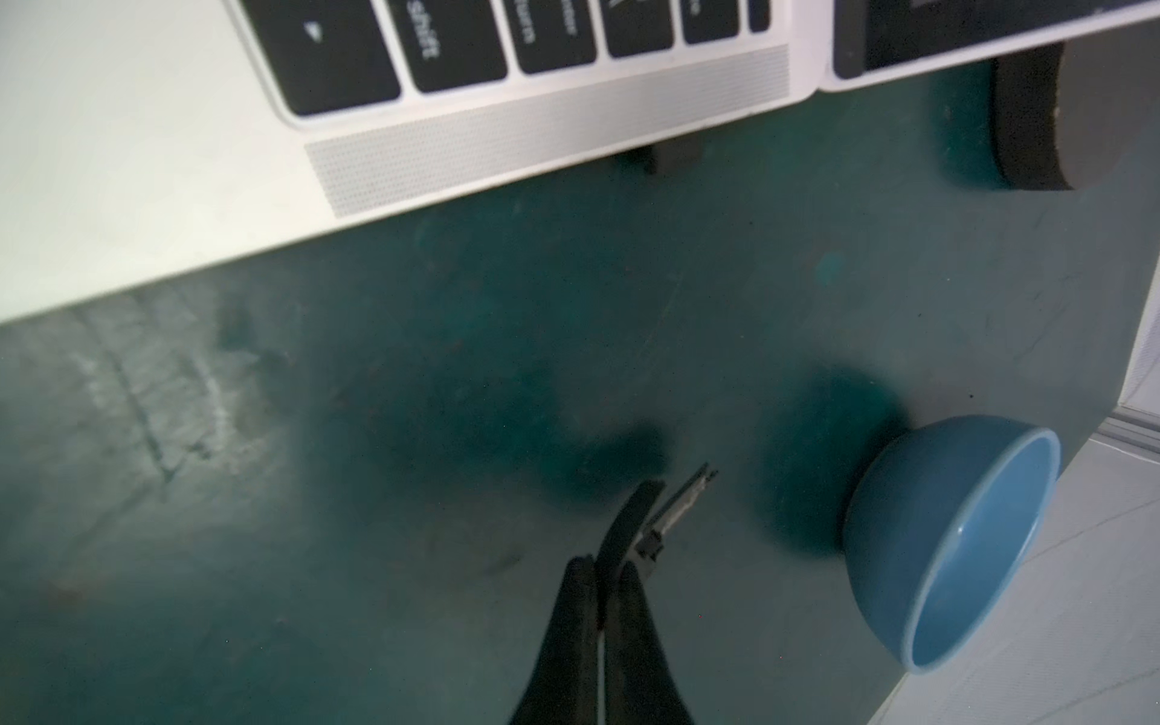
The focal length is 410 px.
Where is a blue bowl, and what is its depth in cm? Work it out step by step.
Pixel: (944, 515)
Edges: (876, 635), (999, 417)
Apparent span = √((999 − 876)² + (635 − 417)²) = 250 px
Real span ≈ 11.2 cm
Depth = focal length × real span / apparent span = 410 × 11.2 / 250 = 18.4 cm
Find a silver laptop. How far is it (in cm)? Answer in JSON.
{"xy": [215, 129], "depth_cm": 6.4}
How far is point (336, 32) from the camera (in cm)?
6.6
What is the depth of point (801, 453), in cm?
18.2
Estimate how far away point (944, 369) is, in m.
0.23
